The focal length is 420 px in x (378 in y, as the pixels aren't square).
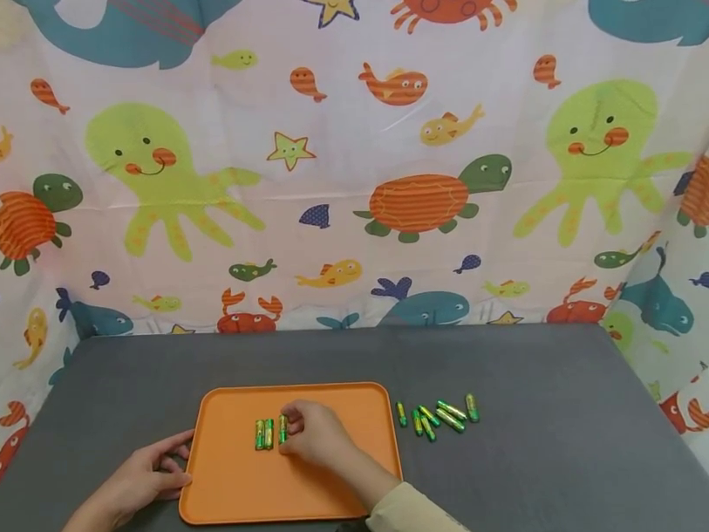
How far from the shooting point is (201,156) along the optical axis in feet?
1.909

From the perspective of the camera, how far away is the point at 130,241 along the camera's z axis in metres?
0.668

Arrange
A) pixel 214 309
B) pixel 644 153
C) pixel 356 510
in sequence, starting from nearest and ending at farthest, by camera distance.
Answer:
pixel 356 510
pixel 644 153
pixel 214 309

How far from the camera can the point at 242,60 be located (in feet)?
1.641

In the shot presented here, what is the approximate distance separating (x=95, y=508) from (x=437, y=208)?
619 mm

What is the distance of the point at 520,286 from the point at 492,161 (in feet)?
0.959

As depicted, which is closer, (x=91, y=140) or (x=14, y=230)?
(x=91, y=140)

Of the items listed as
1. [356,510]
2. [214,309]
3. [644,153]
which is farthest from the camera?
[214,309]

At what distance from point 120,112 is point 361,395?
578mm

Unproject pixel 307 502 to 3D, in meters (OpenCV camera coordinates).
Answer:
(-0.063, 0.353, 0.560)

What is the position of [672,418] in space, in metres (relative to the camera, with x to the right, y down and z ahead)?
(0.490, 0.262, 0.678)

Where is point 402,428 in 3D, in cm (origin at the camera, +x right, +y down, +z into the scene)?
(7.3, 27.9, 65.4)

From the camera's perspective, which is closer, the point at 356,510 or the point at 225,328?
the point at 356,510

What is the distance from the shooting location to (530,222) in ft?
2.248

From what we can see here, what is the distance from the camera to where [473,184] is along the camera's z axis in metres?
0.630

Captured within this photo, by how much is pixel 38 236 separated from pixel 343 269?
1.670 feet

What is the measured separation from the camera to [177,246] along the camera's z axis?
0.674 metres

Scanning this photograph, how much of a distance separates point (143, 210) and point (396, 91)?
1.346 feet

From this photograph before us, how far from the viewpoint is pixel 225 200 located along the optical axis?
630 mm

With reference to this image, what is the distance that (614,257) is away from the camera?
2.428 ft

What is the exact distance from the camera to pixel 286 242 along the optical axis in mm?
687

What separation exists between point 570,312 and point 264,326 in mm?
585

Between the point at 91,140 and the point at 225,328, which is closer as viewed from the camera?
the point at 91,140
